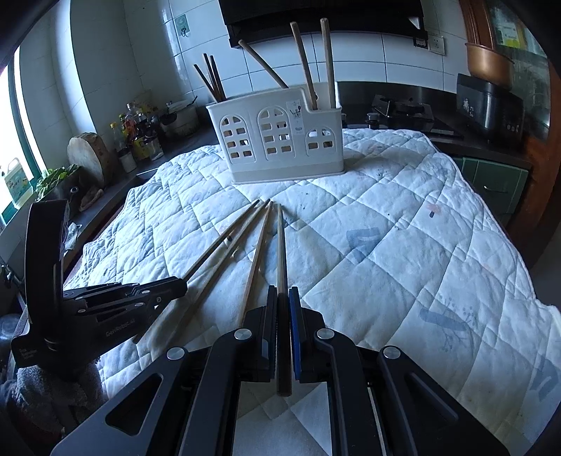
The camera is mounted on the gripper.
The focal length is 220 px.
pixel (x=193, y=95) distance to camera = 913 millimetres
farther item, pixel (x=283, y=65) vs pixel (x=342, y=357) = pixel (x=283, y=65)
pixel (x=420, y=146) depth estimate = 357 millimetres
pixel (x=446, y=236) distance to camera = 191 millimetres
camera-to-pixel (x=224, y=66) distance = 790 millimetres
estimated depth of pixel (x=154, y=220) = 334 millimetres
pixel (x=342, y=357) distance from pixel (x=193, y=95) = 1273 millimetres
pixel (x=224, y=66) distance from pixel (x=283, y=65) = 295 millimetres
